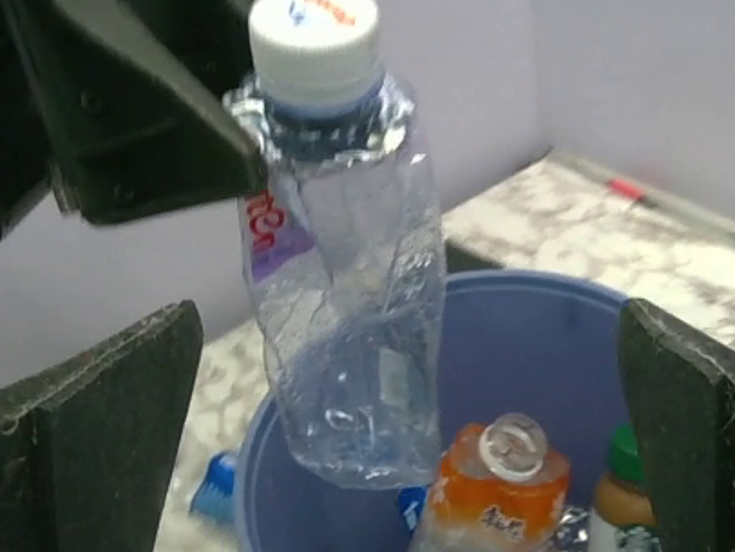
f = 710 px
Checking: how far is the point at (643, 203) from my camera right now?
about 35.8 in
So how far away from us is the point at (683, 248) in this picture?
about 32.3 in
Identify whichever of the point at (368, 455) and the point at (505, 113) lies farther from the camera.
the point at (505, 113)
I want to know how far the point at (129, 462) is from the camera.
about 4.8 in
